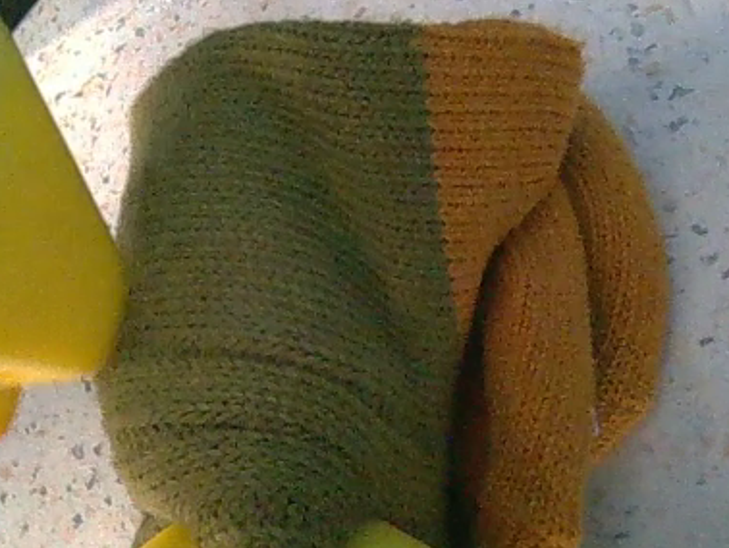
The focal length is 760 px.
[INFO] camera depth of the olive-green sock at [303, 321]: 8.6 cm
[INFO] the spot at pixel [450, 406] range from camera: 10.5 cm
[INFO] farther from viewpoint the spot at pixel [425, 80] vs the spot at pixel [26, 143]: the spot at pixel [425, 80]
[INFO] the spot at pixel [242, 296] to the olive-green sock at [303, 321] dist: 0.8 cm
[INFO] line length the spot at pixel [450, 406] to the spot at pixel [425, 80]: 4.3 cm
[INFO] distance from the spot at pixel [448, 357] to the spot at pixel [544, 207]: 2.6 cm
